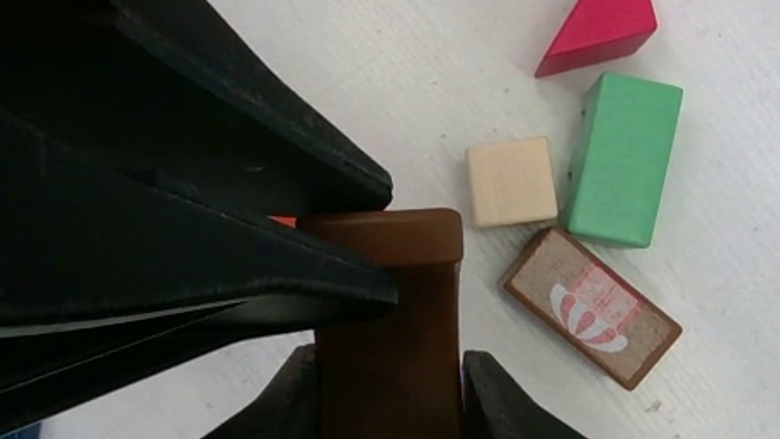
1. How far back from the lens is the brown block at pixel column 593, row 308?
234 mm
2. How much length does the brown block at pixel column 593, row 308 have?
59 mm
3. Could you tell me the width of the brown block at pixel column 593, row 308?
29 mm
